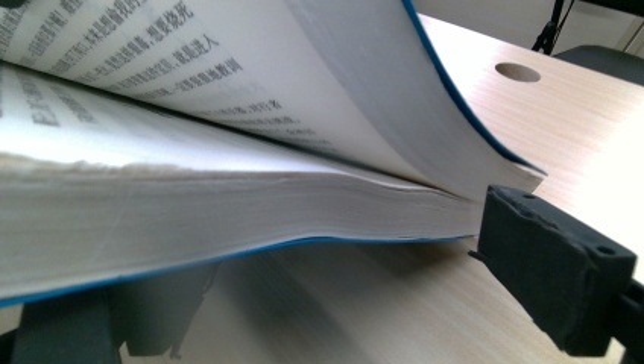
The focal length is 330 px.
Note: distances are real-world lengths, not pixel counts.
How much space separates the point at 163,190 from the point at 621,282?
90mm

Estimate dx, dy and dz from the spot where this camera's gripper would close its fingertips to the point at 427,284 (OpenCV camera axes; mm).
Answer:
(48, 48, 63)

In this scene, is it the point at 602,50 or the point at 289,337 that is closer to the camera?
the point at 289,337

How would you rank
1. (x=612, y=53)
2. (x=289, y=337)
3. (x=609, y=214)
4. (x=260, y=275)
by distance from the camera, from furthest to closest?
(x=612, y=53) > (x=609, y=214) > (x=260, y=275) > (x=289, y=337)

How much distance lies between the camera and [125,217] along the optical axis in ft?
0.216

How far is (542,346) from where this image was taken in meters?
0.155

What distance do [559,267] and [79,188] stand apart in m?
0.094

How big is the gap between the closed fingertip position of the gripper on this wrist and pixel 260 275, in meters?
0.086

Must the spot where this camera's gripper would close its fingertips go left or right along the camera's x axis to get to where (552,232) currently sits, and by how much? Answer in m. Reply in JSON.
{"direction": "right", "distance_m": 0.040}

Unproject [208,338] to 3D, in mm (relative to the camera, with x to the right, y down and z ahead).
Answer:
(-51, 72, 149)

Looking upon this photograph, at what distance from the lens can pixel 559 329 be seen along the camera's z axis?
0.067 metres

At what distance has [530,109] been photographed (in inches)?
12.50

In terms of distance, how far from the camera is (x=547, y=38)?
1026 millimetres

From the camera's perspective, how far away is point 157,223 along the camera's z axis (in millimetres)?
70

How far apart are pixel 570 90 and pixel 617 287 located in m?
0.382

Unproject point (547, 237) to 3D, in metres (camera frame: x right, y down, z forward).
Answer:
(0.048, 0.012, 0.070)

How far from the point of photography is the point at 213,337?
15.0 centimetres

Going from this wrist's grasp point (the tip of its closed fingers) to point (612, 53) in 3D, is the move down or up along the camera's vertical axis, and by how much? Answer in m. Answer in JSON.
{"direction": "up", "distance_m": 0.421}

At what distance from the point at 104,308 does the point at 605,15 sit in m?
1.655

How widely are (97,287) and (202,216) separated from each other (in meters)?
0.027

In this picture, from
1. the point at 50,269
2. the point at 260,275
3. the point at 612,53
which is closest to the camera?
the point at 50,269

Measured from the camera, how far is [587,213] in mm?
221

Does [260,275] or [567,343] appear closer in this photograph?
[567,343]

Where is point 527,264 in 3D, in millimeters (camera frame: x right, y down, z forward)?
(48, 19, 76)

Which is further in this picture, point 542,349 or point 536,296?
point 542,349

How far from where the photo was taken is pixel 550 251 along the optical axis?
2.74 inches
